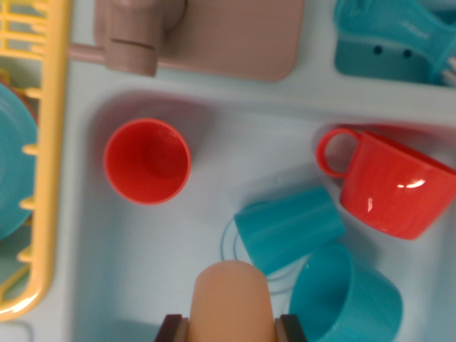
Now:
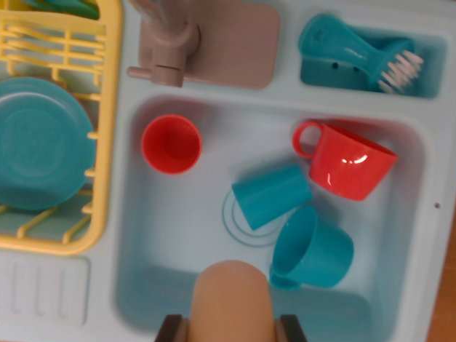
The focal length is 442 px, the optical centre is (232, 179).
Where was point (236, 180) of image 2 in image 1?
[239, 207]
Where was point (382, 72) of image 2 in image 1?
[450, 58]
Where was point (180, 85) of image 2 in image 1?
[153, 73]
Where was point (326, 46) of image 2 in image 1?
[372, 19]
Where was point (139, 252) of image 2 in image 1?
[108, 304]
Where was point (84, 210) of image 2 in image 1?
[20, 258]
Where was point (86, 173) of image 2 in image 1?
[23, 205]
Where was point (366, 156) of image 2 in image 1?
[423, 177]
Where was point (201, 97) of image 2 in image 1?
[190, 94]
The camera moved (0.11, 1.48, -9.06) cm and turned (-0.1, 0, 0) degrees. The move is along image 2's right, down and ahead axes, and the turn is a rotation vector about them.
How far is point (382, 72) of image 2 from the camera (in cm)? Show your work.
In image 1: (450, 58)
Lens distortion: small
Corrected for the turn = (450, 58) rotated by (0.1, 0, 0) degrees = (450, 57)
Shift in x = 450 - 382 = 68 px
Pixels from centre = 450 - 232 = 218 px
Depth = (focal length · move right - pixels from centre · move ahead) / shift = (442 · 0.11 - 218 · (-9.06)) / 68 = (48.62 - (-1975.08)) / 68 = 2023.7 / 68 = 29.8 cm
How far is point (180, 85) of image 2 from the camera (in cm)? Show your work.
In image 1: (153, 73)
Lens distortion: small
Corrected for the turn = (153, 73) rotated by (0.1, 0, 0) degrees = (153, 72)
Shift in x = 153 - 180 = -27 px
Pixels from centre = 153 - 232 = -79 px
Depth = (focal length · move right - pixels from centre · move ahead) / shift = (442 · 0.11 - (-79) · (-9.06)) / (-27) = (48.62 - 715.74) / (-27) = -667.12 / (-27) = 24.7 cm
